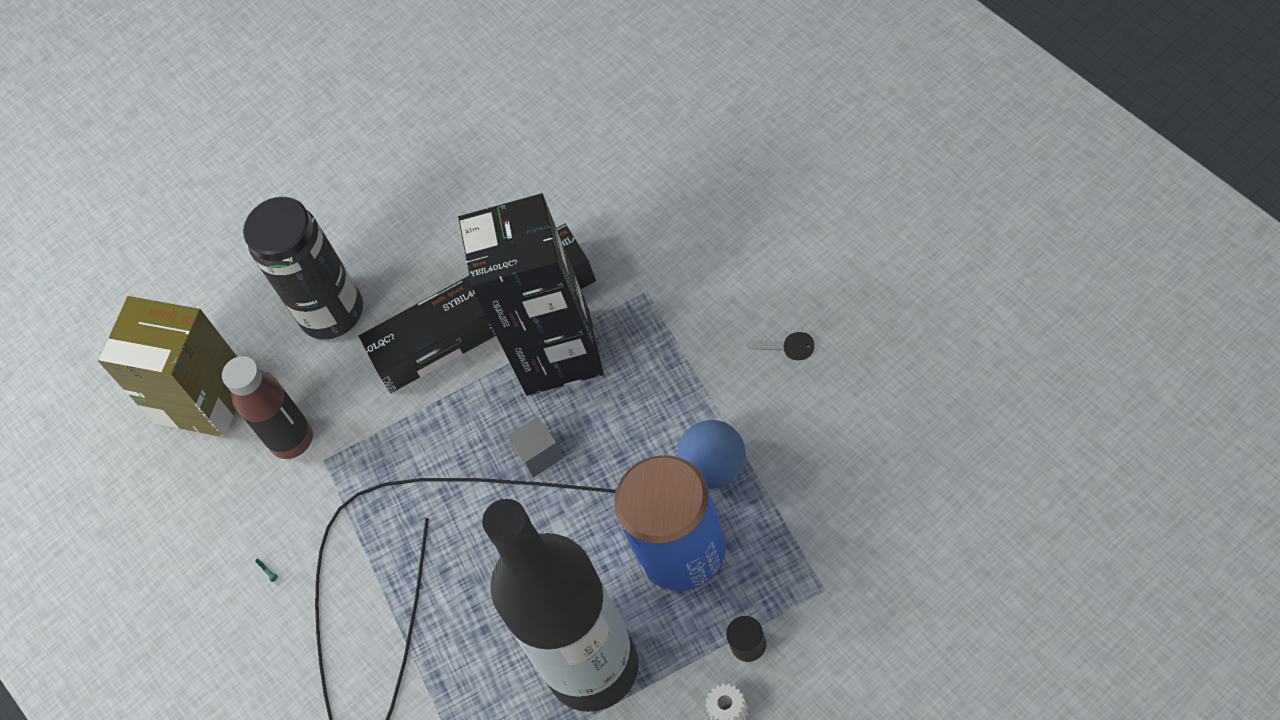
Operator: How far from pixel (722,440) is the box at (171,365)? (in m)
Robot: Estimated: 0.47m.
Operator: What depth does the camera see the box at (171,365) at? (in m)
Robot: Looks like 1.54m.
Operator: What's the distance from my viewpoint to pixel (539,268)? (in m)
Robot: Depth: 1.44m.
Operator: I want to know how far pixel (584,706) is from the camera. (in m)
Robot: Depth: 1.45m.
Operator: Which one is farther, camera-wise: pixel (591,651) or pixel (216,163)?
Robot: My answer is pixel (216,163).
